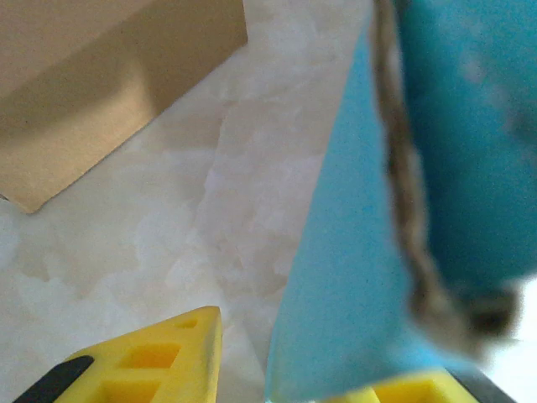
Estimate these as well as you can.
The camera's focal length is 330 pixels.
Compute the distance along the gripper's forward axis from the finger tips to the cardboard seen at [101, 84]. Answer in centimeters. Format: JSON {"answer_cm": 7.6}
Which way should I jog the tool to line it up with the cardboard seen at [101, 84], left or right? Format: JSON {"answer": "left"}
